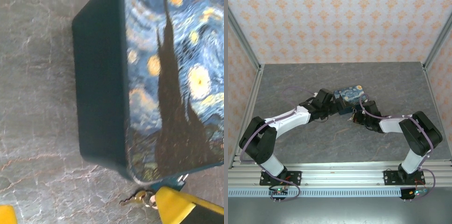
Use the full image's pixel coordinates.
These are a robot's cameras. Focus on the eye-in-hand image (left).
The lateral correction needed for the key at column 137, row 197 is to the right.
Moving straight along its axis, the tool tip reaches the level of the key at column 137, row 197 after ten centimetres.
